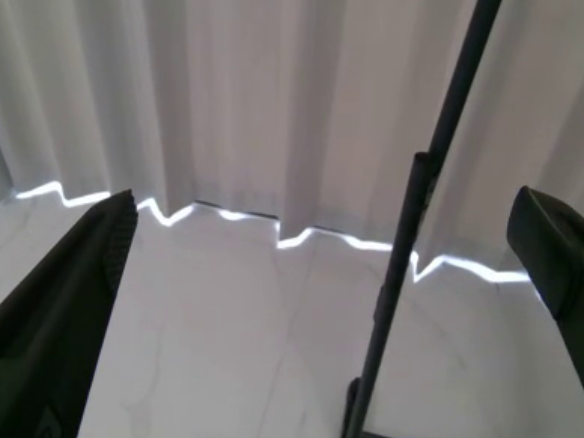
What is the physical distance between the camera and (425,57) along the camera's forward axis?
1.201 m

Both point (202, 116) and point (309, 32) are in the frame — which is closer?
point (309, 32)

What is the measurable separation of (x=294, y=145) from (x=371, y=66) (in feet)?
0.966

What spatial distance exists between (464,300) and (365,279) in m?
0.290

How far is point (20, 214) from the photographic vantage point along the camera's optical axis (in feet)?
5.266

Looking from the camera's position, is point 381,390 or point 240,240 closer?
point 381,390

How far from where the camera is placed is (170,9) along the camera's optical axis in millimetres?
1249

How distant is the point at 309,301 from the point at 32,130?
1055 mm

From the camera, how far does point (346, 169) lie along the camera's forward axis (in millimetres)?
1473

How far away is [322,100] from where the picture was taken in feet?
4.400

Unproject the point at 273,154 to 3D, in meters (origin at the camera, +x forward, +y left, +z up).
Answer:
(1.463, 0.058, 0.194)

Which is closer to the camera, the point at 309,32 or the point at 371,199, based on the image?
the point at 309,32

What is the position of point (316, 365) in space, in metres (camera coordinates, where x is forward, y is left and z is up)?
(1.233, -0.061, -0.367)

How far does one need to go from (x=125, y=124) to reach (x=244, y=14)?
51.9cm

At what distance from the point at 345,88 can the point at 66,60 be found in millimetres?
801

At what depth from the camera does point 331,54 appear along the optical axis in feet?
4.143

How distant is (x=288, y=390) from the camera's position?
117.4cm

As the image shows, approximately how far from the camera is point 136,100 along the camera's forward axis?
56.14 inches

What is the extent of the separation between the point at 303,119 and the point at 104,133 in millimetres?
608

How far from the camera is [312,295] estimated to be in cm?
140.9

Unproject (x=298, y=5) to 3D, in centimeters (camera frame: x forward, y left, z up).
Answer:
(116.1, -1.5, 51.1)
